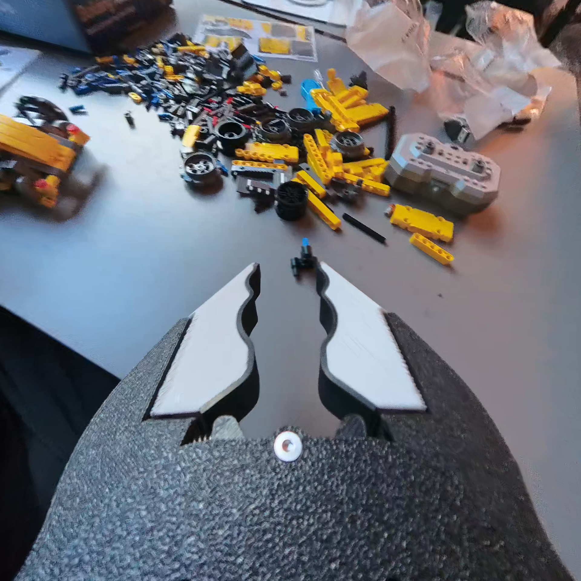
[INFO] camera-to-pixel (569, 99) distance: 39.0 cm.
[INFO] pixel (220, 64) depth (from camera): 32.4 cm.
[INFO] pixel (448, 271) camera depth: 22.0 cm.
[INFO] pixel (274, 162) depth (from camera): 25.5 cm.
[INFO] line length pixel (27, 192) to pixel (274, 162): 21.2 cm.
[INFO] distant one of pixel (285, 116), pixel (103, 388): Pixel (285, 116).
